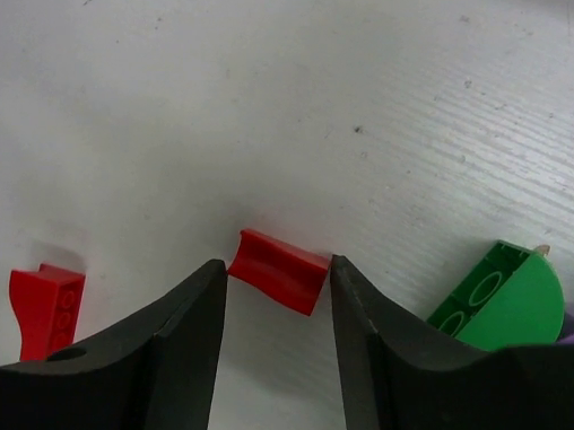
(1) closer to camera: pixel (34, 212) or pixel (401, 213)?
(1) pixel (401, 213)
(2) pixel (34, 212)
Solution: 1
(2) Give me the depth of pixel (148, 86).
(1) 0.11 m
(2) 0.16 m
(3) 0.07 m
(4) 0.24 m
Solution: 2
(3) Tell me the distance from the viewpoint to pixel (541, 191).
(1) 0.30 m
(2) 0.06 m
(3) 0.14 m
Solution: 3
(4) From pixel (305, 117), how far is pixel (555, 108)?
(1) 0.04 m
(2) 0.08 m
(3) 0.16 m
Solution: 2
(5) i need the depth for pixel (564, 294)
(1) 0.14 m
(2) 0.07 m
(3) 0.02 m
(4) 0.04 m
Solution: 1
